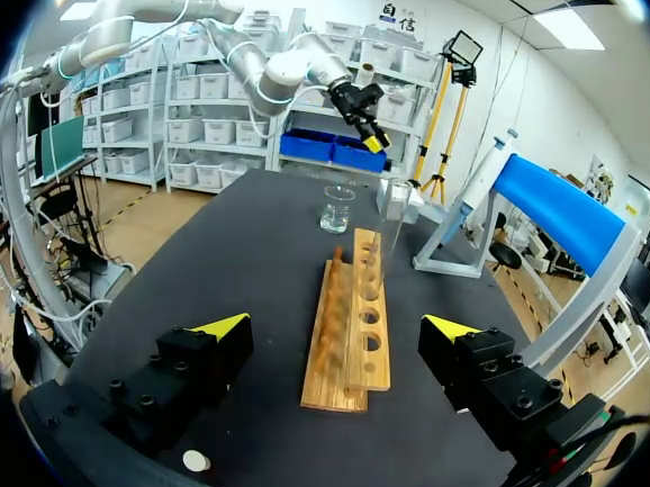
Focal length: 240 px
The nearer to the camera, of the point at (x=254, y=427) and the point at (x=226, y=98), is the point at (x=254, y=427).
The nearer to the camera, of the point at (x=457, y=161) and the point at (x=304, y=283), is the point at (x=304, y=283).
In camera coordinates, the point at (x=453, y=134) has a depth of 5 feet.
